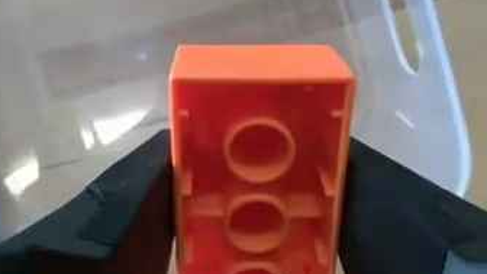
I want to know the distance between the gripper fingertips and the red-orange brick at <260, 148>. Use metres. Digits only.

0.025

